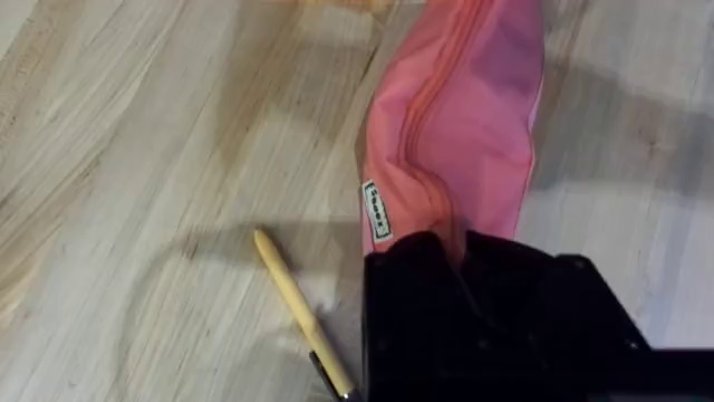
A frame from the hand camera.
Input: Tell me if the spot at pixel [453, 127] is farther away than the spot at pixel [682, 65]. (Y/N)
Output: N
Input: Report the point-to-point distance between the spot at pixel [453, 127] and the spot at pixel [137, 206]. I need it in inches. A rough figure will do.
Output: about 8 in
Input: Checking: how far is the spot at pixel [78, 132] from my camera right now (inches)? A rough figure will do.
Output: about 11 in
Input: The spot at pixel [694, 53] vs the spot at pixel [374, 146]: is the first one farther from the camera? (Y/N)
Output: Y
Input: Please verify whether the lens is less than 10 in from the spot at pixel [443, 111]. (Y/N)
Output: Y
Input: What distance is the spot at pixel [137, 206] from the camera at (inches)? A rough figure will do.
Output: about 10 in
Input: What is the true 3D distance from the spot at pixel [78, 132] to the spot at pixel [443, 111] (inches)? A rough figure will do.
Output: about 9 in
